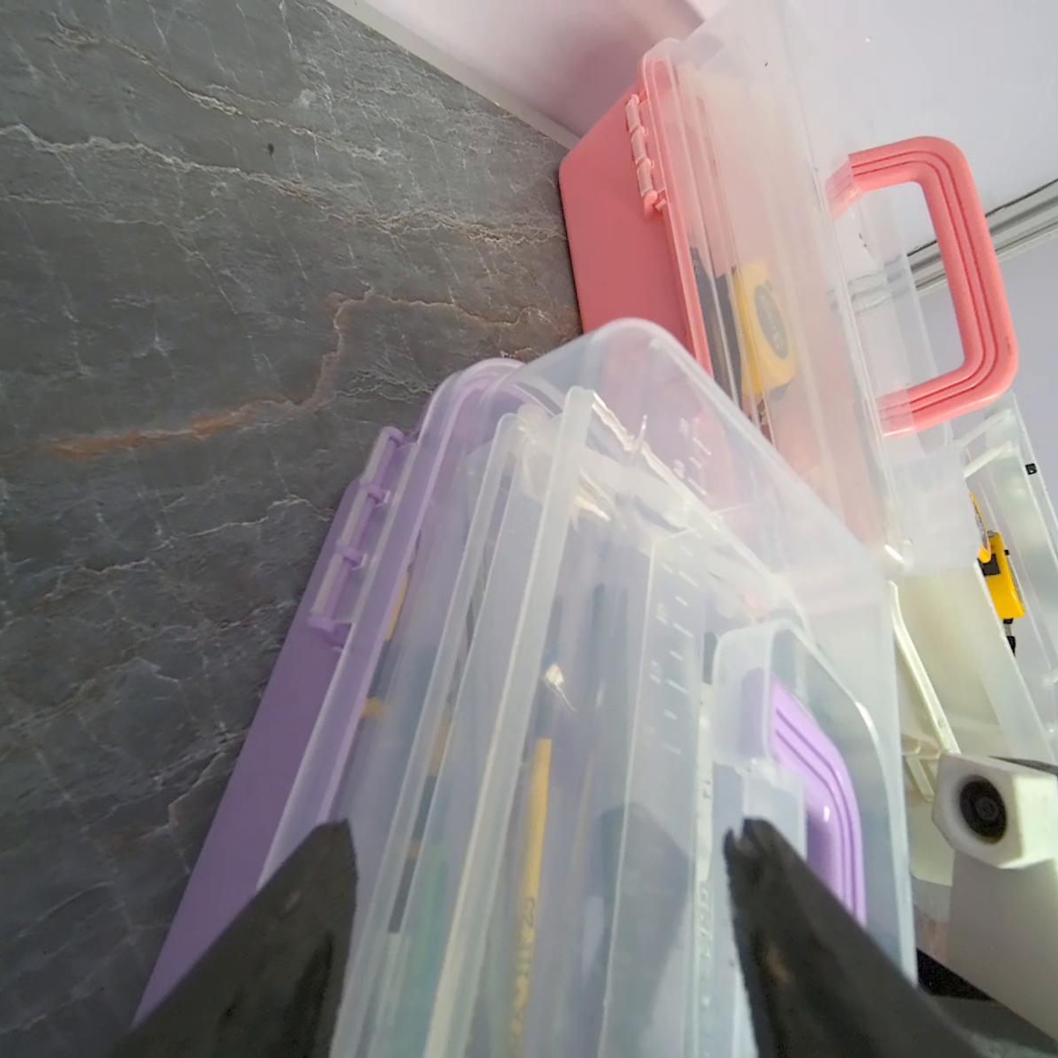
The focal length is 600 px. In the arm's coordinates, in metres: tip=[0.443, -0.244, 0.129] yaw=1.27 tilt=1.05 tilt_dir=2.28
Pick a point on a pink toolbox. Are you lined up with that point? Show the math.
Pink toolbox: pixel (600, 255)
Going straight down, the gripper lands at: (269, 814)
Gap right in the image ≈ 0.115 m
Gap up in the image ≈ 0.239 m
Image right, in the arm's axes = (cos(yaw), sin(yaw)) = (cos(1.27), sin(1.27)) = (0.296, 0.955)
Image up, in the arm's axes = (-sin(yaw), cos(yaw)) = (-0.955, 0.296)
Move = gap right · image right + gap up · image up = 0.115 · (0.296, 0.955) + 0.239 · (-0.955, 0.296) = (-0.194, 0.181) m
New position = tip + move = (0.443, -0.244) + (-0.194, 0.181) = (0.249, -0.063) m
Distance to move = √((-0.194)² + 0.181²) = 0.265 m
Lined up (within 0.02 m)? 0.265 ≥ 0.02, so no
